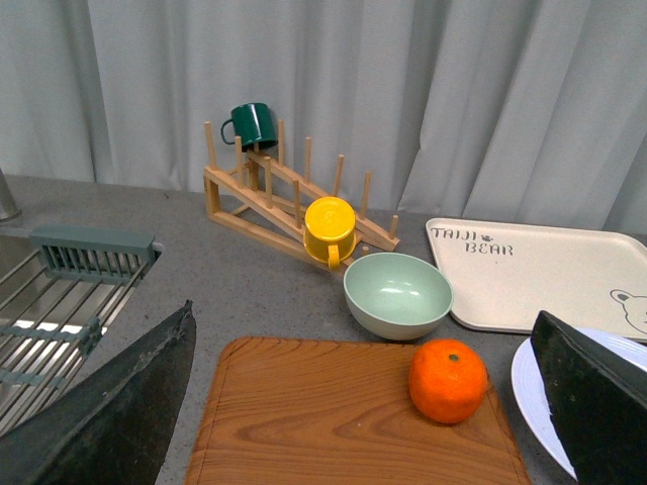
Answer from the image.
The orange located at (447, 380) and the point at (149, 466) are 0.33 m apart.
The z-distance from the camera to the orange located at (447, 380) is 0.37 m.
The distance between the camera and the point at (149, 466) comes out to 0.08 m.
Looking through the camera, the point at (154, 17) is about 0.64 m away.
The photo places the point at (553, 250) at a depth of 0.70 m.
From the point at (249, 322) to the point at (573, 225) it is 0.65 m.
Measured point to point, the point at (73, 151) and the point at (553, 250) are 0.91 m apart.
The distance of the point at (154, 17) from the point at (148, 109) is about 0.15 m.
